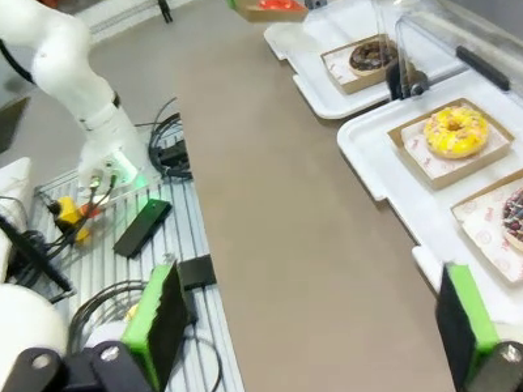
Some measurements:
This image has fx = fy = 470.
Operator: With the gripper opened to 4cm, will the yellow donut at (458, 128) fit between the fingers?
Robot: no
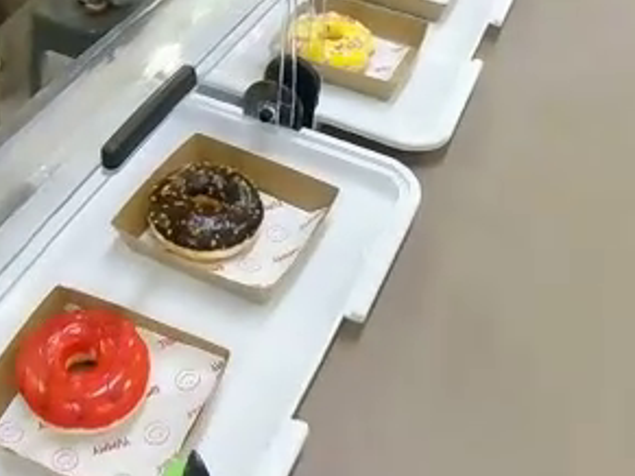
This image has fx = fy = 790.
Operator: With the gripper opened to 23cm, will the chocolate donut at (201, 208) fit between the fingers?
Robot: yes
